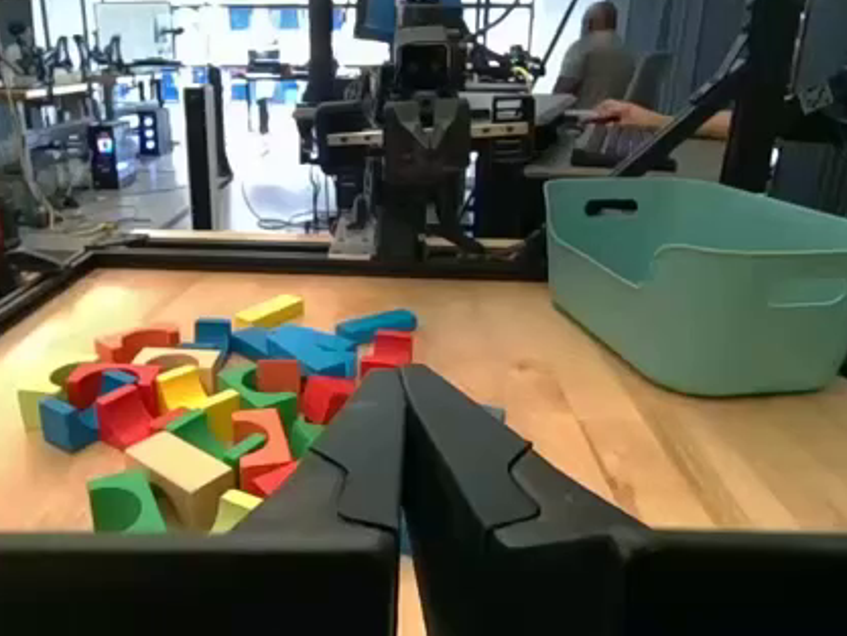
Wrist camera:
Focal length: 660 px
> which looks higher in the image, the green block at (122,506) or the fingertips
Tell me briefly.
In the image, the fingertips appear higher than the green block at (122,506).
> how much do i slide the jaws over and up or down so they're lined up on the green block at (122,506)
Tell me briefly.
121 millimeters to the left and 166 millimeters down.
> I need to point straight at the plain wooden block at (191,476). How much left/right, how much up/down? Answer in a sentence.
Shift it 87 millimeters to the left and 157 millimeters down.
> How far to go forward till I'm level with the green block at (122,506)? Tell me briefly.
The green block at (122,506): 186 millimeters.
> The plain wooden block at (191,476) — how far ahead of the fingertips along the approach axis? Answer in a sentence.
That'd be 201 millimeters.
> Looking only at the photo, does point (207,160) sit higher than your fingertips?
Yes.
